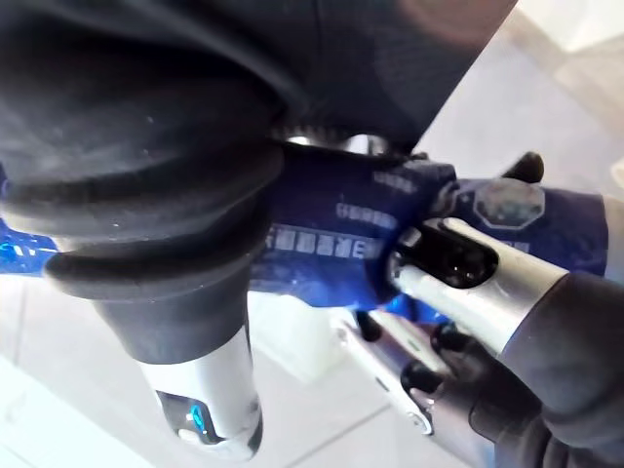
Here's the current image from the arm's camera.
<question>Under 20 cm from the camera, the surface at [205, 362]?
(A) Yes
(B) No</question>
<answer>A</answer>
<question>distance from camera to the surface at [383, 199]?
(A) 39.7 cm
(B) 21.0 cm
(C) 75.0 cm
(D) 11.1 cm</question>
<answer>D</answer>
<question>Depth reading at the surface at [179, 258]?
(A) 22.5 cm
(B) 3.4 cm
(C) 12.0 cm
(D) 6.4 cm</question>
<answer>D</answer>
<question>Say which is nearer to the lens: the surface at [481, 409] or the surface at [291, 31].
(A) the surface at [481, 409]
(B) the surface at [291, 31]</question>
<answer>B</answer>
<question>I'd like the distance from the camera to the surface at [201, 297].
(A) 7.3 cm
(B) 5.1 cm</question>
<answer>A</answer>
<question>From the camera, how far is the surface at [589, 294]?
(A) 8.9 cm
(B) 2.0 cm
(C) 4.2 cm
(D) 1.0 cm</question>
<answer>A</answer>
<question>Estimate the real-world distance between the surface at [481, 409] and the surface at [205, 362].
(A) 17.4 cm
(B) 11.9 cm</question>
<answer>B</answer>
